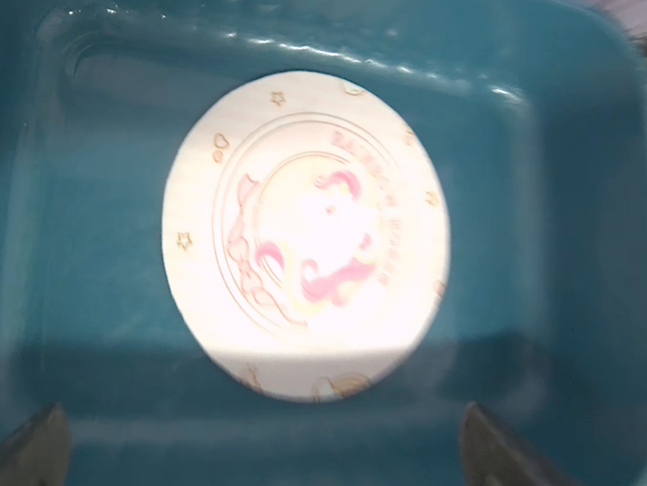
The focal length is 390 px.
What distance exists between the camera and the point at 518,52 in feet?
0.81

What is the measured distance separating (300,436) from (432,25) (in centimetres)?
22.5

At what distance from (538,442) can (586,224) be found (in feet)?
0.41

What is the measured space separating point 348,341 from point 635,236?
0.17 meters

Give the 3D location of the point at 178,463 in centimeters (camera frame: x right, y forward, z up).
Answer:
(-7.4, 19.6, -10.3)

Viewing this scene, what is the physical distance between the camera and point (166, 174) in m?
0.20

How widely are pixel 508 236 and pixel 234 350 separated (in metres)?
0.20

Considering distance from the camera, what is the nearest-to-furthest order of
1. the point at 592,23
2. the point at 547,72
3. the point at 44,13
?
the point at 44,13, the point at 592,23, the point at 547,72

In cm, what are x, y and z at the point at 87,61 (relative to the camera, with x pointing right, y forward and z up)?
(-12.4, 18.2, 8.9)

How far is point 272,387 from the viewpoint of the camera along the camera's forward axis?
218mm

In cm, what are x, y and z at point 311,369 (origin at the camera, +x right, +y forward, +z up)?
(-0.9, 22.4, -6.5)

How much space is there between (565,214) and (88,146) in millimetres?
289

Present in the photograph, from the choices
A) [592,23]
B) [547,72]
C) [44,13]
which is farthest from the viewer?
[547,72]

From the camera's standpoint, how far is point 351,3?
19.9 cm

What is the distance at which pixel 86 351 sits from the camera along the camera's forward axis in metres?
0.18

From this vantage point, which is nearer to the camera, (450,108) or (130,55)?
(130,55)

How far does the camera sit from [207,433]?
0.20 metres

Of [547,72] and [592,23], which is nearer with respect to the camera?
[592,23]

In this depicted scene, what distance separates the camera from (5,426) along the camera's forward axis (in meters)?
0.16

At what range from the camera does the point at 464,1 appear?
0.21 m

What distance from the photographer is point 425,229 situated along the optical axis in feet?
0.85

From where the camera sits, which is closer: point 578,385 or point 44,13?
point 44,13

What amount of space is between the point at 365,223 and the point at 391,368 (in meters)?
0.08
